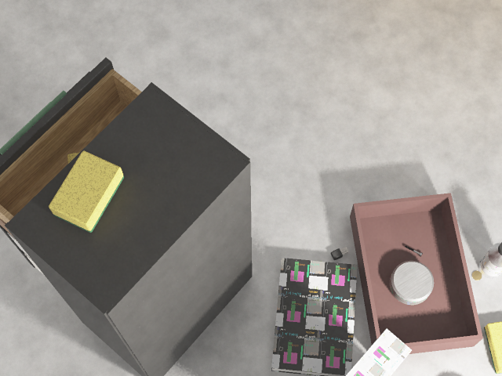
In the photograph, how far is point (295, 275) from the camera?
1.709 metres

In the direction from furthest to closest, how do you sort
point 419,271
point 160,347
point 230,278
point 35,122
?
point 419,271
point 230,278
point 160,347
point 35,122

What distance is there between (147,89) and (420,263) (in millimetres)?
733

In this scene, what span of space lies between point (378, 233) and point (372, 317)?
21.1 cm

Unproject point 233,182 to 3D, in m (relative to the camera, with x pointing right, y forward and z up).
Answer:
(-0.025, 1.207, 0.008)

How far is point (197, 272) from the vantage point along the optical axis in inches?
53.87

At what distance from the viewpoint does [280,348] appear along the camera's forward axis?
1653 millimetres

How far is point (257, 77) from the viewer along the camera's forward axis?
1.919 meters

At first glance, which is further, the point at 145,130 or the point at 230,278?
the point at 230,278

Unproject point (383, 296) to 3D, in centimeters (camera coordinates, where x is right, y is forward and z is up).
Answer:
(26.7, 172.2, -21.9)

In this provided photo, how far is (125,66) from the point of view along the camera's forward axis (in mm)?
1933

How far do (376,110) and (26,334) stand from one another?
881 millimetres

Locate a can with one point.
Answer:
(411, 283)

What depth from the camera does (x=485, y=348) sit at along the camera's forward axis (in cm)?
168.4

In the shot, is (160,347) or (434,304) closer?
(160,347)

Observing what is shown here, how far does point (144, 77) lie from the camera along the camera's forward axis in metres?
1.921

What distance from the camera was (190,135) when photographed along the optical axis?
4.029 feet

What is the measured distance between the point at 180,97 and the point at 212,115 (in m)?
0.085
